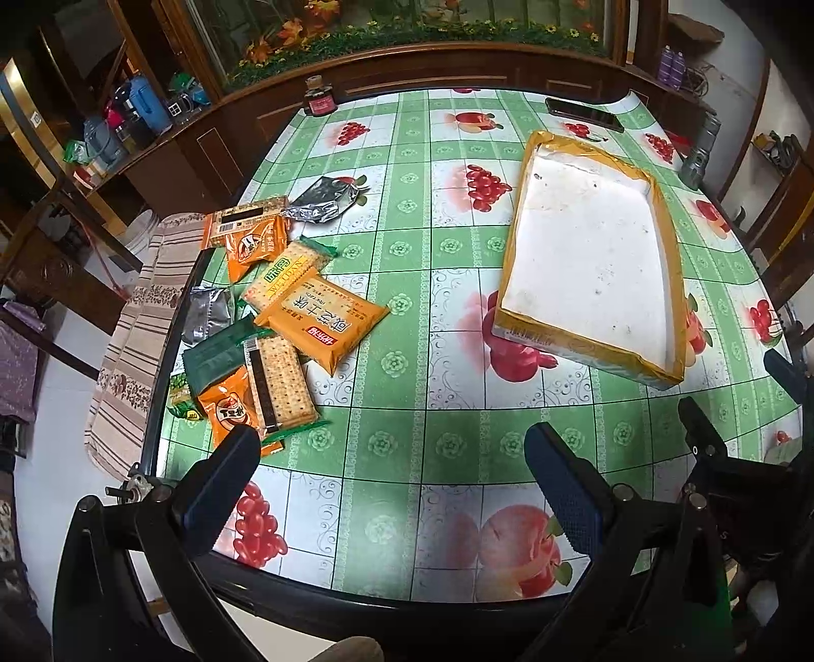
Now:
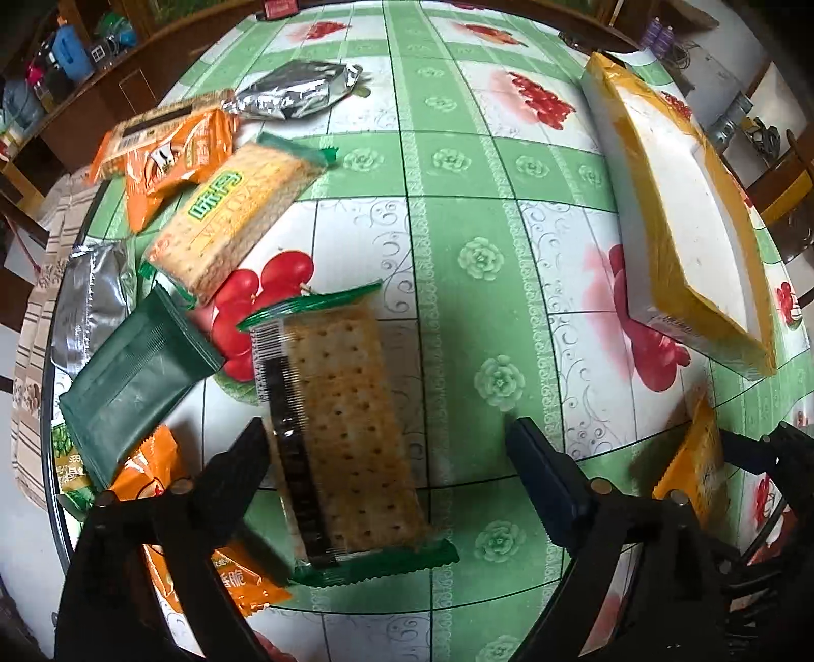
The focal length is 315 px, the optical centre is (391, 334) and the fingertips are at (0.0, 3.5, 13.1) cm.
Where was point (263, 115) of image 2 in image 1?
[304, 219]
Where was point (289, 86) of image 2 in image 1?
[317, 203]
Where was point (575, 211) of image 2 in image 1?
[471, 271]
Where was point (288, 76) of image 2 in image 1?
[317, 193]
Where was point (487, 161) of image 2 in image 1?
[421, 246]
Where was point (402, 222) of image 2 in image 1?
[364, 287]
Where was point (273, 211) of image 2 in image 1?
[303, 281]
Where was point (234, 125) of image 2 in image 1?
[288, 224]
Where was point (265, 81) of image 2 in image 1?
[304, 196]
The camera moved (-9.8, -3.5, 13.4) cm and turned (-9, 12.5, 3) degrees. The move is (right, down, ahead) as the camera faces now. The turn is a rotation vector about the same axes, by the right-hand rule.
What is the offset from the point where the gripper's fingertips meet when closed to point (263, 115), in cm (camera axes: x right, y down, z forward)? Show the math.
Same point in image 1: (304, 219)
Lens distortion: too large to triangulate
Depth: about 15.8 cm
Right of the camera: about -8.5 cm
Down from the camera: about -14.5 cm
Offset = (right, down, depth) - fingertips = (-8.5, -14.5, 15.8) - (0.0, 3.5, 13.1) = (-8.5, -18.0, 2.7) cm
Between the fingers? no
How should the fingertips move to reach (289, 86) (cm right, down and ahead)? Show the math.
Same point in image 1: (317, 203)
Lens distortion: too large to triangulate
Depth: about 14.7 cm
Right of the camera: about -6.5 cm
Down from the camera: about -15.9 cm
Offset = (right, down, depth) - fingertips = (-6.5, -15.9, 14.7) - (0.0, 3.5, 13.1) = (-6.5, -19.4, 1.6) cm
Between the fingers? no
